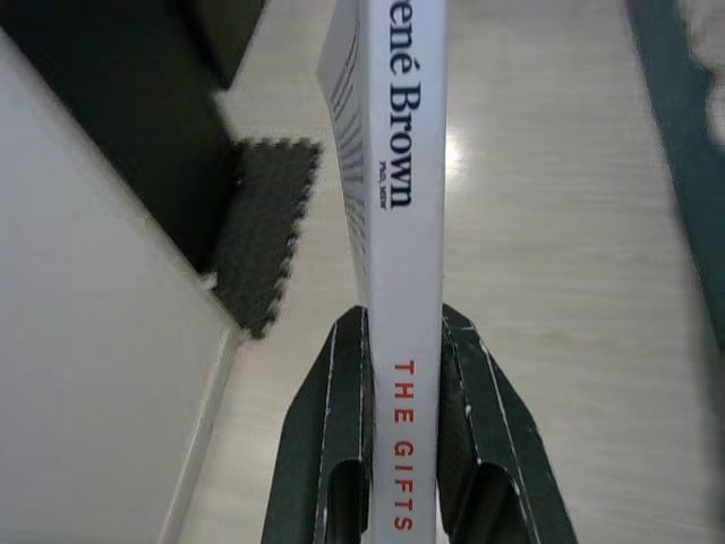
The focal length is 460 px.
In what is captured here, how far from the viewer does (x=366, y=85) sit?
0.224ft

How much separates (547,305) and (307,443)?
0.887m

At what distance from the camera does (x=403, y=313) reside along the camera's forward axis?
75mm

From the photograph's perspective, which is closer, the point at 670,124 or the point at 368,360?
the point at 368,360

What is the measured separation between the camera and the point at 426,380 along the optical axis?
0.260 feet

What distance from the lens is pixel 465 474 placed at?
69 millimetres

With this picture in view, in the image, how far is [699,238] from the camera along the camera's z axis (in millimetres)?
889

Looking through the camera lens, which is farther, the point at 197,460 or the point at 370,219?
the point at 197,460

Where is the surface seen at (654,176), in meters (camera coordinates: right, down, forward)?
(0.626, -0.206, 1.021)

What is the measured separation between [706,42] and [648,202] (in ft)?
0.994

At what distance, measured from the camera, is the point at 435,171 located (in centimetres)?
7.1

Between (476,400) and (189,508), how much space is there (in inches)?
34.30

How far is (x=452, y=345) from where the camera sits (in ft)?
0.275

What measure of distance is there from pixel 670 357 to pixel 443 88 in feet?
3.073

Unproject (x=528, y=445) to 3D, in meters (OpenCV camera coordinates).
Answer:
(0.023, 0.025, 0.067)

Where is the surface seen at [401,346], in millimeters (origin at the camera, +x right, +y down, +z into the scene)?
(6, 13, 77)

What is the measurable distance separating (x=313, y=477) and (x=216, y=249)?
1061 mm

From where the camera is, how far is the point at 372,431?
74 millimetres

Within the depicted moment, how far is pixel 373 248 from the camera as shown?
7.3cm

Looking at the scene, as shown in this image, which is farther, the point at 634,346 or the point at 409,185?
the point at 634,346
